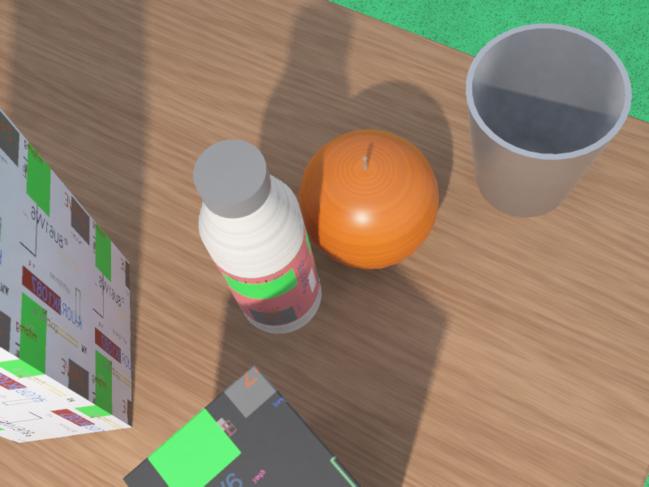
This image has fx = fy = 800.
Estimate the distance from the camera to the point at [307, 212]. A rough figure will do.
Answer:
Around 42 centimetres
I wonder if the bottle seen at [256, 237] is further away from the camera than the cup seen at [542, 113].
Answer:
No
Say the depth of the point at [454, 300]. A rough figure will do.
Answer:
Around 44 centimetres
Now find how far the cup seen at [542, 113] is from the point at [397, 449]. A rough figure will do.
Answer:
Around 21 centimetres
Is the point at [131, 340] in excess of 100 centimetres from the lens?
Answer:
No
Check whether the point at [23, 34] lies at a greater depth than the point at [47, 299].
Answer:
Yes
